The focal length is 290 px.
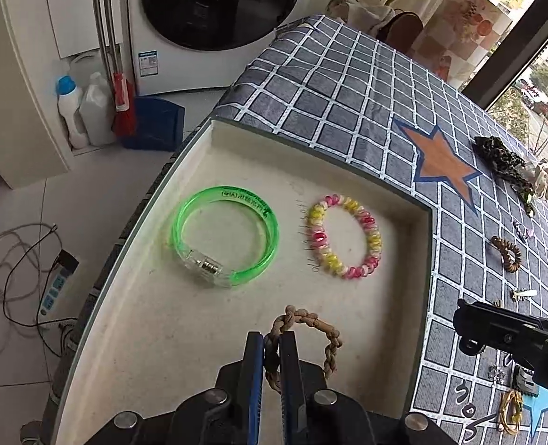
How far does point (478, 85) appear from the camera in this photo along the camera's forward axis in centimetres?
73.5

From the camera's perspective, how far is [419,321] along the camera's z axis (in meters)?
0.205

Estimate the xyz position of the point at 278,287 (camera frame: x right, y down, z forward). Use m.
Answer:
(0.003, 0.047, 0.209)

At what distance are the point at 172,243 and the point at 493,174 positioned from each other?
1.583 ft

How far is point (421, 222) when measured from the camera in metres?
0.256

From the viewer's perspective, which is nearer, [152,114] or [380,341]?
[380,341]

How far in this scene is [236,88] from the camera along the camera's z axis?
307 millimetres

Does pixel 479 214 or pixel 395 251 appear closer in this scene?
pixel 395 251

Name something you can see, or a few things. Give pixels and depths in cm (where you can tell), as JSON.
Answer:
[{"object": "white tray", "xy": [368, 315], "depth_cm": 21.3}, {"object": "pink-and-yellow bead bracelet", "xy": [344, 237]}, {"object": "tan braided bracelet", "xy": [327, 342]}, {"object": "green bangle", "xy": [226, 236]}]

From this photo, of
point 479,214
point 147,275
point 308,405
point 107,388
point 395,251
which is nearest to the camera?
point 308,405

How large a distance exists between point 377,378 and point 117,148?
3.394 ft

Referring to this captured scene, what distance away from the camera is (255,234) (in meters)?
0.225

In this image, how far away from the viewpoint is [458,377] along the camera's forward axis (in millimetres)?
207

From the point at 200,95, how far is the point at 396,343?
1.153m

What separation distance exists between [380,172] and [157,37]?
91.0 centimetres

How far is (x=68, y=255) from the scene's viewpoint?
0.657 m

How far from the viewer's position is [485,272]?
0.904ft

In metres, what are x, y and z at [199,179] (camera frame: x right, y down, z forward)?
(-0.062, -0.037, 0.238)
